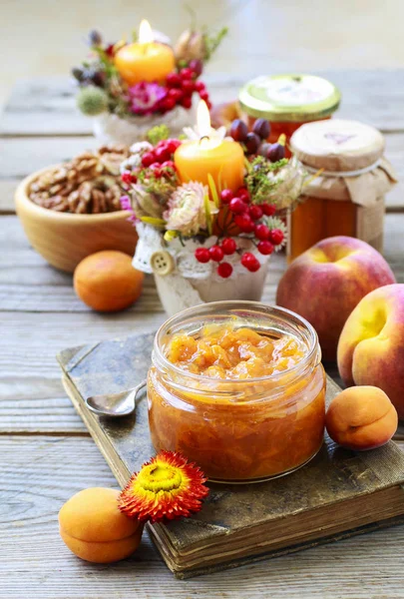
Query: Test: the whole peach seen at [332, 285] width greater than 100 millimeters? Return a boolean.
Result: false
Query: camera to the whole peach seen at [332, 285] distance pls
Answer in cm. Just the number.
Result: 87.6
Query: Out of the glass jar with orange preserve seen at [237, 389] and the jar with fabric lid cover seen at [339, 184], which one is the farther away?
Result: jar with fabric lid cover
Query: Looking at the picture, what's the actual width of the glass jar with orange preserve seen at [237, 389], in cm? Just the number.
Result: 10.3
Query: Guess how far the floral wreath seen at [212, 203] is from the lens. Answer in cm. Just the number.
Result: 86.6
